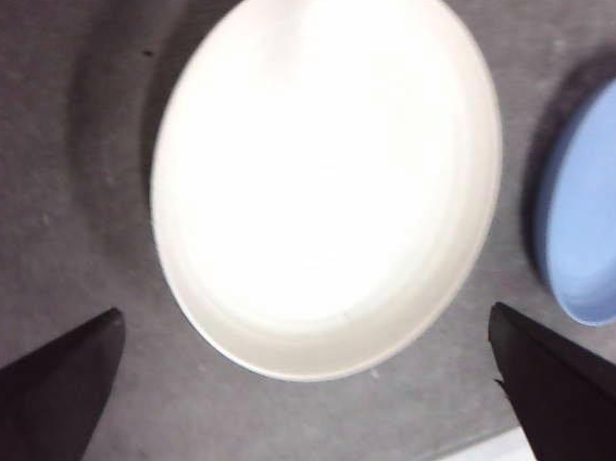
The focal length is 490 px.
Query: In the photo, is the blue plate near [591, 225] further right or further left than the white plate near [328, 156]?
Result: right
Query: The white plate near [328, 156] is the target. Does the blue plate near [591, 225] need to go farther from the camera or closer to it to reach it? Answer with one word.
Result: closer
